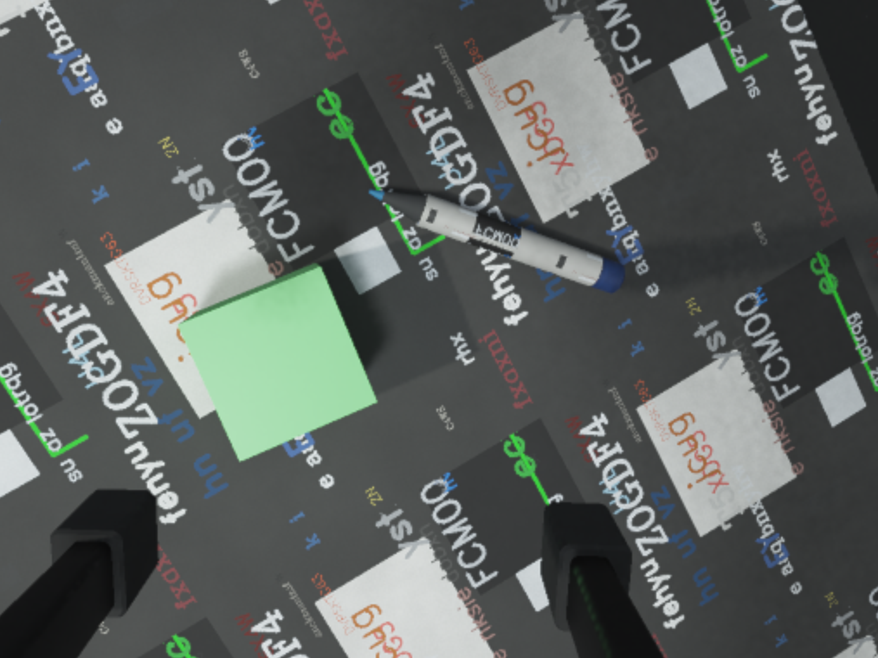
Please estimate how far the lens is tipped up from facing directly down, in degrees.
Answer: roughly 13 degrees
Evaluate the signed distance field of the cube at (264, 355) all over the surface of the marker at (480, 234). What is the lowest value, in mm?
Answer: roughly 32 millimetres
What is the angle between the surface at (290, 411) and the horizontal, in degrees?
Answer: roughly 0 degrees
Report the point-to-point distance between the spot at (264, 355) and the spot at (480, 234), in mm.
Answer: roughly 93 millimetres
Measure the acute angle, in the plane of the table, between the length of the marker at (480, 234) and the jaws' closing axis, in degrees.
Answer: roughly 17 degrees
